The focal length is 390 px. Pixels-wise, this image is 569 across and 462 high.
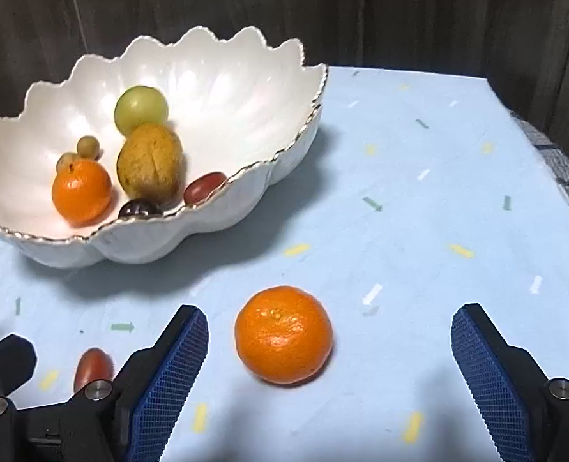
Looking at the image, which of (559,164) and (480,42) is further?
(480,42)

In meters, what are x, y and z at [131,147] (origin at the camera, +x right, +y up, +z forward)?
(-0.108, 0.057, 0.257)

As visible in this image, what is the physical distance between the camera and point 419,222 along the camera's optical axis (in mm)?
237

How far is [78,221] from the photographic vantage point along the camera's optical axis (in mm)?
248

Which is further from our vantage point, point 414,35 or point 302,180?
point 414,35

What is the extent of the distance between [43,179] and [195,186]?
15.3cm

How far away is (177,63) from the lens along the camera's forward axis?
1.170 ft

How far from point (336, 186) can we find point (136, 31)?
0.400m

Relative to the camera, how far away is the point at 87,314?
0.700ft

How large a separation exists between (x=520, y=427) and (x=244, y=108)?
1.048 ft

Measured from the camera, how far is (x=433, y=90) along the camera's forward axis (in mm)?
352

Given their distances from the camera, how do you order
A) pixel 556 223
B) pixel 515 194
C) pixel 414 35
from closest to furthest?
pixel 556 223 < pixel 515 194 < pixel 414 35

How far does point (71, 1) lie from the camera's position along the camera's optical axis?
0.401 meters

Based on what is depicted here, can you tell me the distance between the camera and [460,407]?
153 mm

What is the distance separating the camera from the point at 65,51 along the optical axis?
1.455 feet

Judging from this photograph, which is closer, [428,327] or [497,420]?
[497,420]

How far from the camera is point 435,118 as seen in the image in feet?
1.043

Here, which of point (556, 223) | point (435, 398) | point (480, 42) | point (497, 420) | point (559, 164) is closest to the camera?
point (497, 420)

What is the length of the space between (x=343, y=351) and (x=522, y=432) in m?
0.124

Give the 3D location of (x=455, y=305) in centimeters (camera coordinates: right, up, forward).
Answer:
(8.9, -4.0, 19.1)

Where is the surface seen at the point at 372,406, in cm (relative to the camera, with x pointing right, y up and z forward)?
(3.8, -7.9, 16.2)

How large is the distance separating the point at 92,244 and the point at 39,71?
434 millimetres
